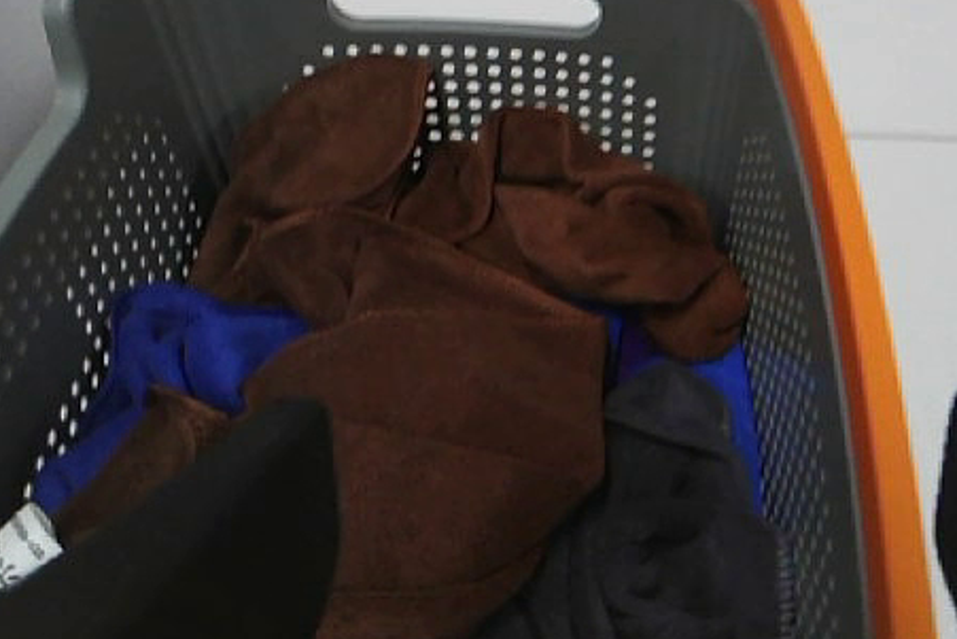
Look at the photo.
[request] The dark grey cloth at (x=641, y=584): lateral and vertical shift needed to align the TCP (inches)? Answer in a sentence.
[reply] You point straight at the dark grey cloth at (x=641, y=584) after moving 0.2 in to the right and 6.2 in down.
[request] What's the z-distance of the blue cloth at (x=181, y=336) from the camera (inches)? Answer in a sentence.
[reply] The blue cloth at (x=181, y=336) lies at roughly 14.8 in from the camera.
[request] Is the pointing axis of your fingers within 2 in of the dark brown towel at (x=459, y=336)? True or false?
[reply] False
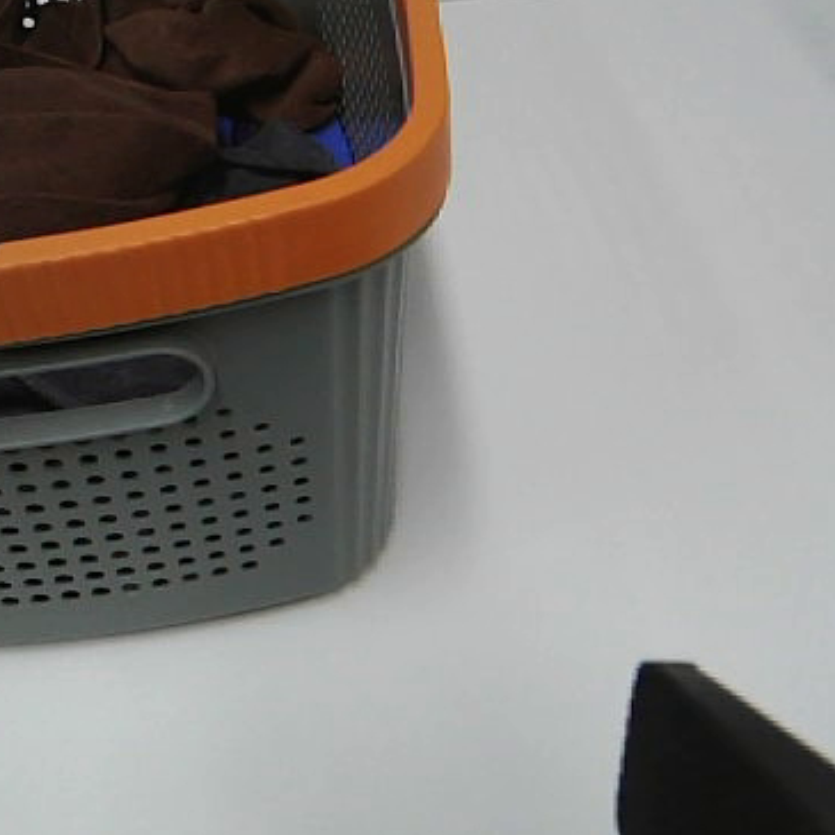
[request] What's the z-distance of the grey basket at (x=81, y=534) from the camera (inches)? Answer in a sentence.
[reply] The grey basket at (x=81, y=534) lies at roughly 14.0 in from the camera.
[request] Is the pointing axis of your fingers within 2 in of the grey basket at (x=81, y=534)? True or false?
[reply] False
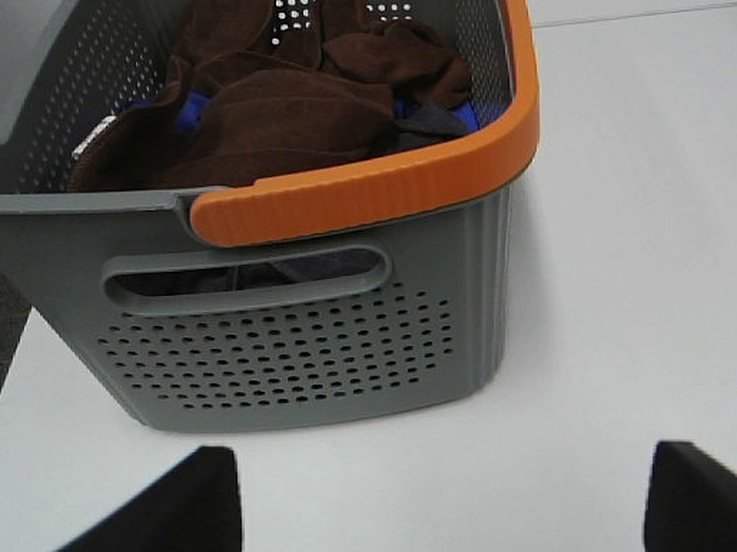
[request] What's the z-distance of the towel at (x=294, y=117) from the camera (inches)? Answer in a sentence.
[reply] The towel at (x=294, y=117) lies at roughly 16.0 in from the camera.
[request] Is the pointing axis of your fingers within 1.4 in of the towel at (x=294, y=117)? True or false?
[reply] False
